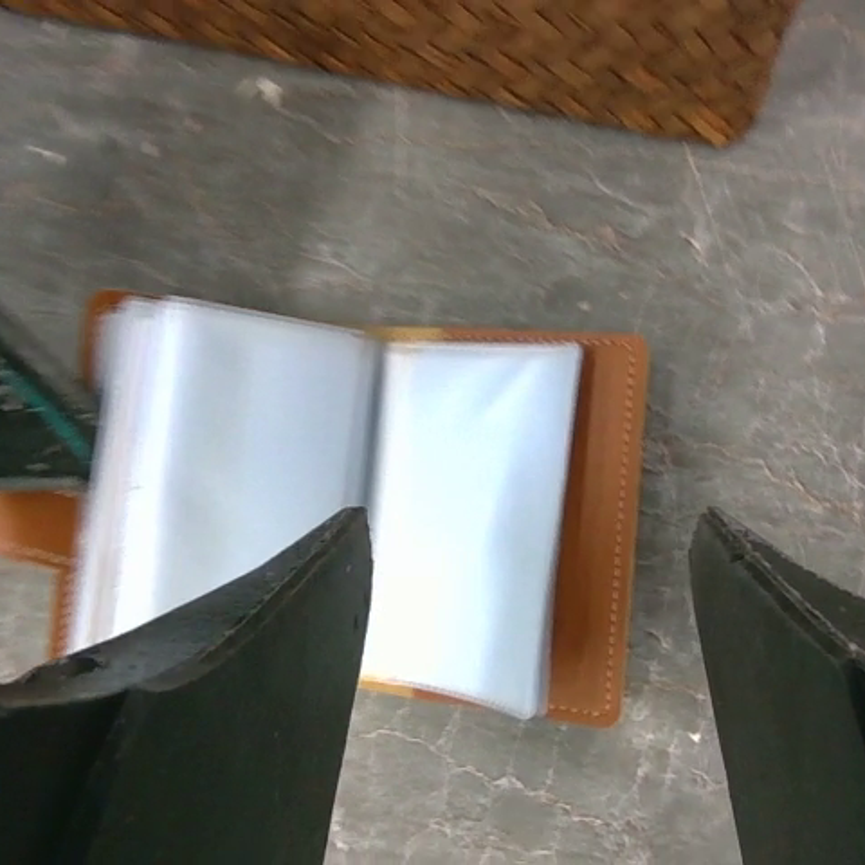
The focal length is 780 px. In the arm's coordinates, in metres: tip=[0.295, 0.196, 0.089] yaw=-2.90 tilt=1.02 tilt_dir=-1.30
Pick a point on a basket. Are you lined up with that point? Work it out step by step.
Basket: pixel (651, 67)
Spot straight below the gripper: (540, 527)
Error right in the image ~ 0.029 m
Error up in the image ~ 0.119 m
Image right, in the arm's axes = (cos(yaw), sin(yaw)) = (cos(-2.90), sin(-2.90)) = (-0.971, -0.239)
Image up, in the arm's axes = (-sin(yaw), cos(yaw)) = (0.239, -0.971)
Move = error right * image right + error up * image up = 0.029 * (-0.971, -0.239) + 0.119 * (0.239, -0.971) = (0.000, -0.122) m
Target = tip + move = (0.295, 0.196) + (0.000, -0.122) = (0.295, 0.074) m
Length of the move = sqrt(0.000**2 + (-0.122)**2) = 0.122 m
Lined up (within 0.02 m)? 0.122 >= 0.02, so no
